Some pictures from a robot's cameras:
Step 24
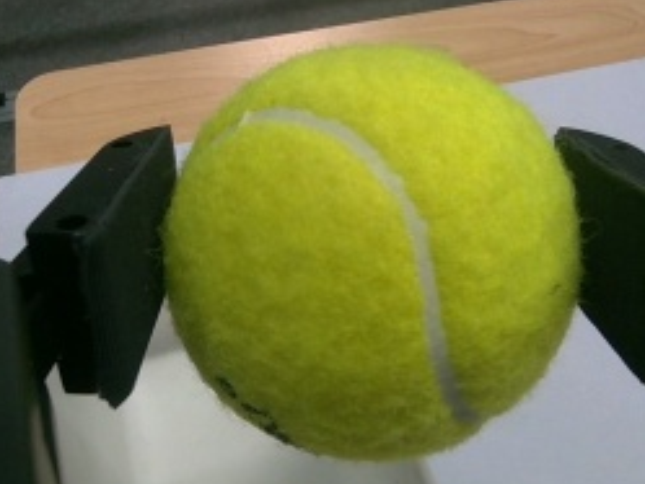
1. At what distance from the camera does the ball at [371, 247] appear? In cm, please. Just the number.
7.5
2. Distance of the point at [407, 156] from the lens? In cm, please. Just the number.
7.6
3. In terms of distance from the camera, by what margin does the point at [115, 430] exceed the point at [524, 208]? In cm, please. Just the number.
15.5
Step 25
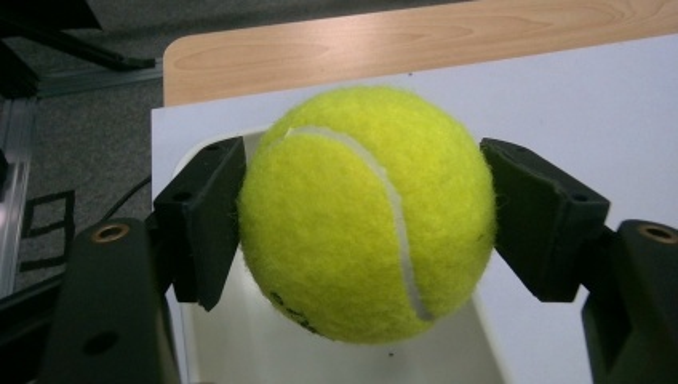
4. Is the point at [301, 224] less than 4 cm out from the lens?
Nope
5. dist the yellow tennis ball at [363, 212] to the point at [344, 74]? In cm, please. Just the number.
26.2
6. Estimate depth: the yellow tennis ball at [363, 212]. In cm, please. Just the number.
7.6
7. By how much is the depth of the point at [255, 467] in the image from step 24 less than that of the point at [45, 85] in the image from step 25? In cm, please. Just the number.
87.1
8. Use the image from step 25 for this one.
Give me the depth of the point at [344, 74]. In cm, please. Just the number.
31.3
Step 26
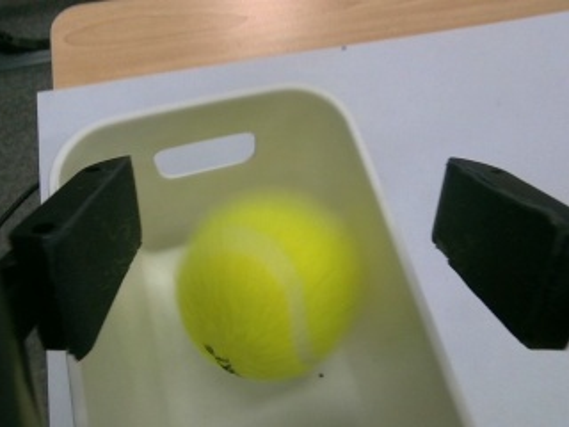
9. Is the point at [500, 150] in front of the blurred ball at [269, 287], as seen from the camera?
Nope
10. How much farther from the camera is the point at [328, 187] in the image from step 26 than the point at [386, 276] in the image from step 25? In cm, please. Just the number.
7.8
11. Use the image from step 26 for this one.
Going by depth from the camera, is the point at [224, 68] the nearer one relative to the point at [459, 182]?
Nope
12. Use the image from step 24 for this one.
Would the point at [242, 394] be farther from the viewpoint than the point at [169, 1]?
Nope
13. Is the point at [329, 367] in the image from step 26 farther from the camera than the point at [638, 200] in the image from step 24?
Yep
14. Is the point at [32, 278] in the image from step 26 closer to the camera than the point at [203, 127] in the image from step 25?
Yep
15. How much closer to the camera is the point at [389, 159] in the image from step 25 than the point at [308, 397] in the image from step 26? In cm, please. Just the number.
11.2
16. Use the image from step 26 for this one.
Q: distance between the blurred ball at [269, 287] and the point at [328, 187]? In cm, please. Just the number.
4.7
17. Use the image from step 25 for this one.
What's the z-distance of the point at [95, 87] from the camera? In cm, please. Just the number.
112.5
